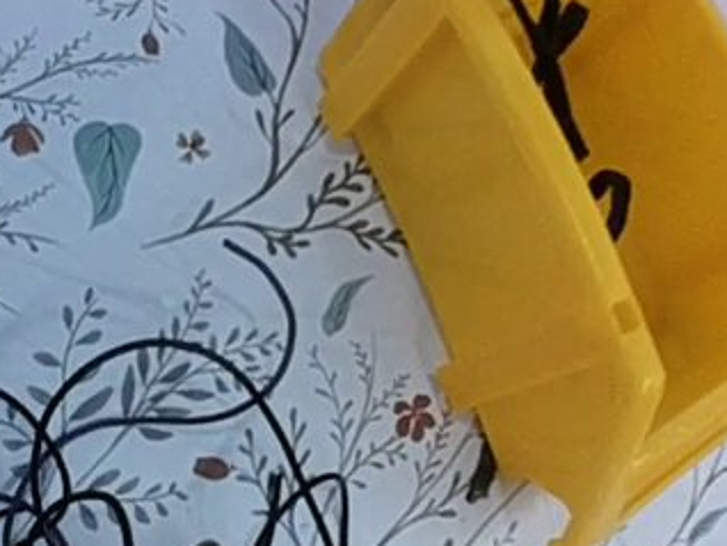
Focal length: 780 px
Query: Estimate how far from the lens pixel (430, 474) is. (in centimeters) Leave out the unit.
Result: 22
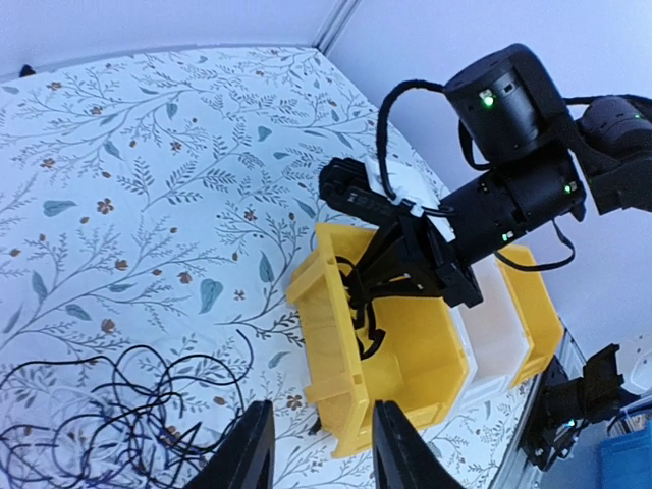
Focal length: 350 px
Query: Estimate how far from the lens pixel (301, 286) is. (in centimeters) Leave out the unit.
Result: 29
